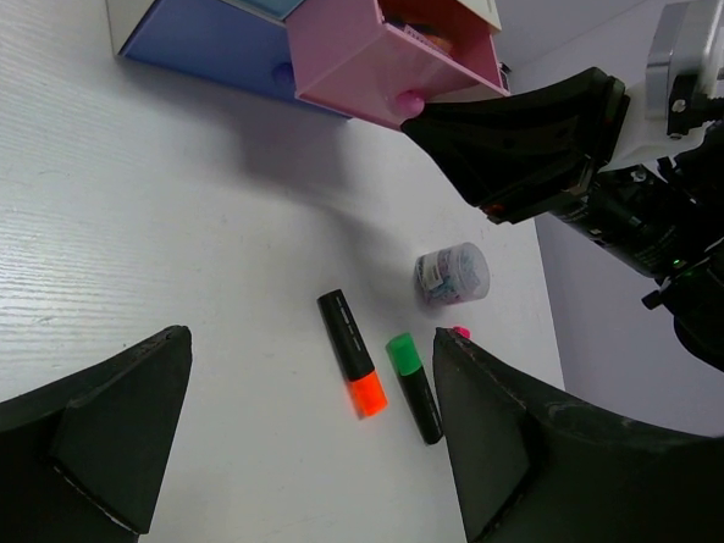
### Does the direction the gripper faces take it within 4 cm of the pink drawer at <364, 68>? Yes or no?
Yes.

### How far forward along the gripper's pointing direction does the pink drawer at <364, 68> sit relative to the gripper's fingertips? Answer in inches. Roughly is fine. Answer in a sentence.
Along the gripper's pointing direction, the pink drawer at <364, 68> lies ahead of the fingertips by 8 in.

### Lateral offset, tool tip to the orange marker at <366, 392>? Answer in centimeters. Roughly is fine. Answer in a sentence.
The lateral move that lines the hand up with the orange marker at <366, 392> is 4 cm to the right.

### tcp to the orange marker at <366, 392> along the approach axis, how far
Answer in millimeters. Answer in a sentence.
The forward offset of the orange marker at <366, 392> from the gripper's fingertips along the gripper's pointing direction is 97 mm.

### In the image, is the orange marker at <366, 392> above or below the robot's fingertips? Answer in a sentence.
The orange marker at <366, 392> appears below the robot's fingertips in the image.

